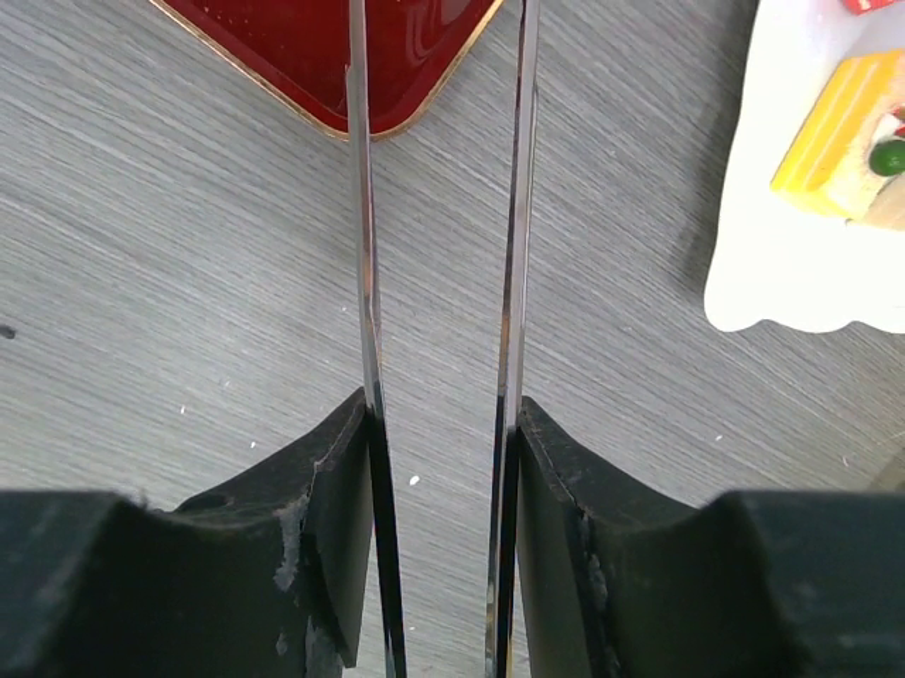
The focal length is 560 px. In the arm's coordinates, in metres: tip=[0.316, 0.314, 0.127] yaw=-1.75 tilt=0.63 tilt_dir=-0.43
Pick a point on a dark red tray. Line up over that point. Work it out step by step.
Dark red tray: at (290, 43)
Where the gripper would land: (406, 314)
Offset right in the image ≈ -0.044 m
Offset up in the image ≈ 0.109 m
Image right, in the arm's axes = (cos(yaw), sin(yaw)) = (cos(-1.75), sin(-1.75)) = (-0.178, -0.984)
Image up, in the arm's axes = (-sin(yaw), cos(yaw)) = (0.984, -0.178)
Move = offset right × image right + offset up × image up = -0.044 × (-0.178, -0.984) + 0.109 × (0.984, -0.178) = (0.115, 0.024) m
Goal = tip + move = (0.316, 0.314) + (0.115, 0.024) = (0.431, 0.338) m
Length of the move = √(0.115² + 0.024²) = 0.117 m
Lined up before moving (within 0.02 m)? 0.117 ≥ 0.02, so no
